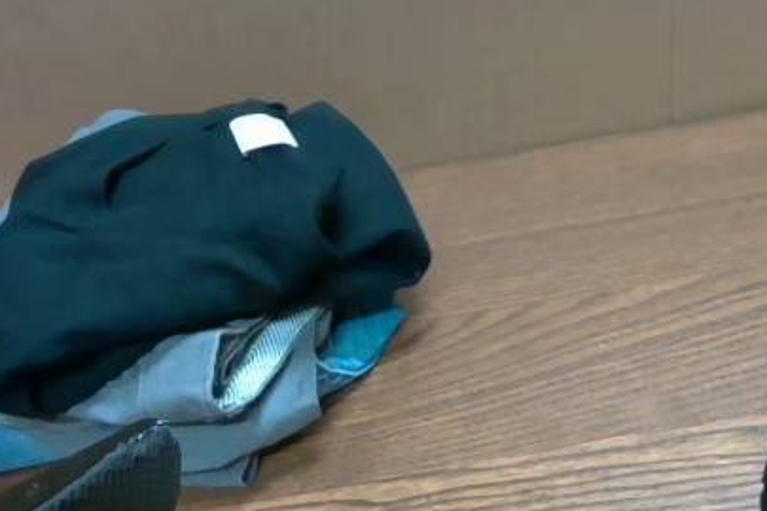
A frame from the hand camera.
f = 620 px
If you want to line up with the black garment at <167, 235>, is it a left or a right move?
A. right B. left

B.

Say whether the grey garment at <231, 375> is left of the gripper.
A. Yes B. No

A.

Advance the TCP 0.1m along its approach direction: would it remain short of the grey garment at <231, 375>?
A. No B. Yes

B.

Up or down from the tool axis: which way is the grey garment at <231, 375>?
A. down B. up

A.

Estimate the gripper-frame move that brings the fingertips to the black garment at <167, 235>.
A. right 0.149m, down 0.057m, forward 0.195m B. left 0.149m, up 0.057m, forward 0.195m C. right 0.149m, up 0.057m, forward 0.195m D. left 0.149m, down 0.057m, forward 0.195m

D.

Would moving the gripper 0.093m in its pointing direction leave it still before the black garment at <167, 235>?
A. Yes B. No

A.

